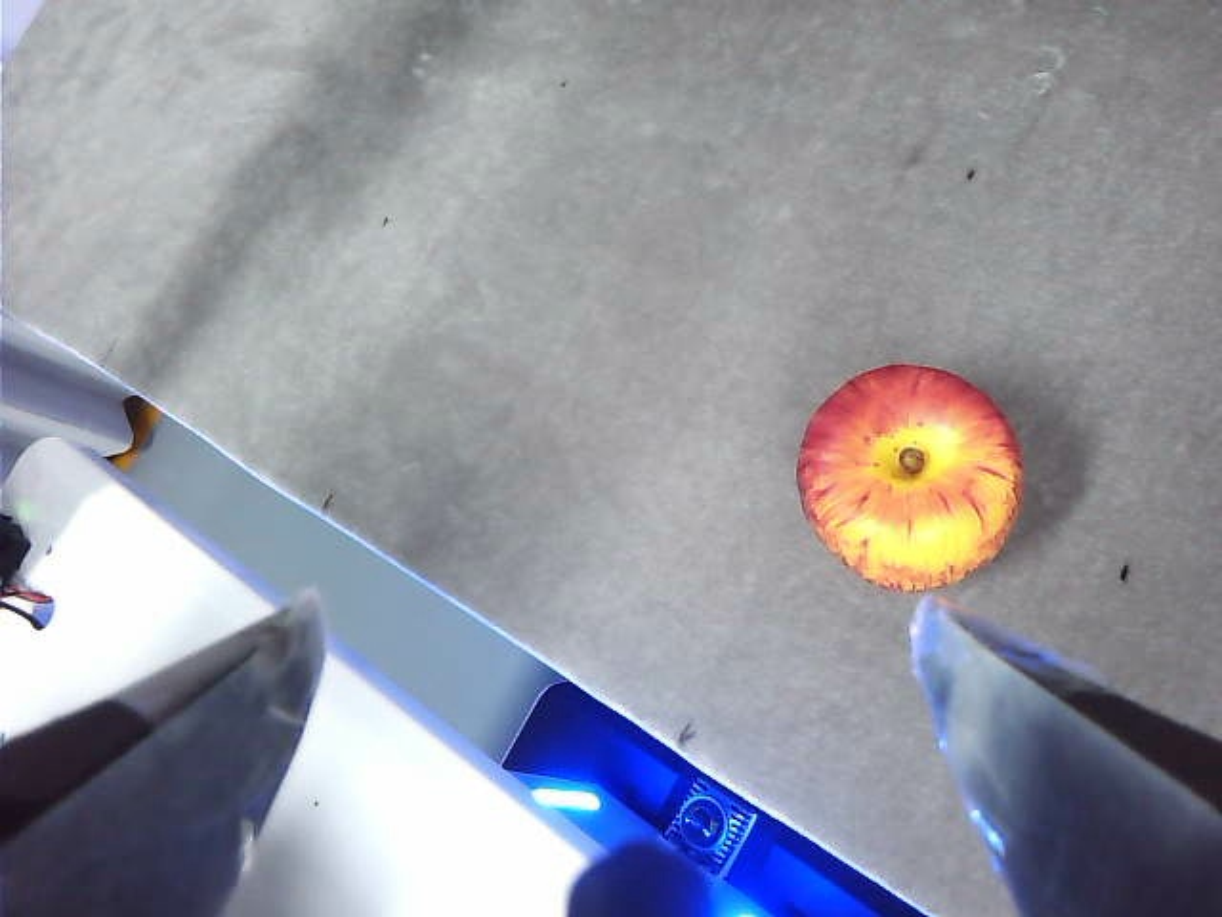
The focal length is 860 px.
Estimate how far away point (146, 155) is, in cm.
59.9
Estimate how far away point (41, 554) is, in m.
0.519
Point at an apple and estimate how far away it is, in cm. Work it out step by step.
Position in the image: (909, 459)
Edge pixels: (848, 381), (973, 568)
Span in pixels = sqrt((973 - 848)**2 + (568 - 381)**2) = 225 px
Real span ~ 6.9 cm
Distance from the camera = focal length * real span / span in pixels = 860 * 6.9 / 225 = 26.4 cm
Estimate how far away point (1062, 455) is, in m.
0.307
